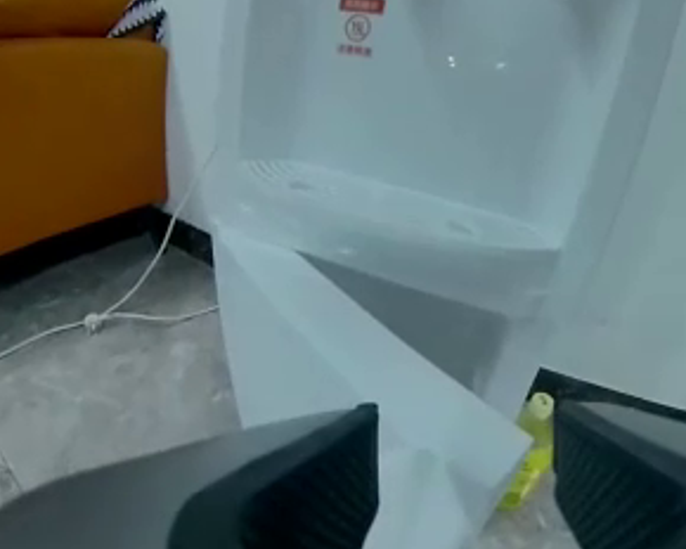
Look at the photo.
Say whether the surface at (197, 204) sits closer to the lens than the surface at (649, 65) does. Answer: No
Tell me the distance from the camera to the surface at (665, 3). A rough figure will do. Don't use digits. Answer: Ten centimetres
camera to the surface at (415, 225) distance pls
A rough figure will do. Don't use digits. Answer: Twenty centimetres
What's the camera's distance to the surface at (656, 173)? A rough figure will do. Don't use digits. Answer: Thirty-five centimetres
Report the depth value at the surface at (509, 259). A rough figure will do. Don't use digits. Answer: Nineteen centimetres
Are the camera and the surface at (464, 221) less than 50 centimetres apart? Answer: Yes
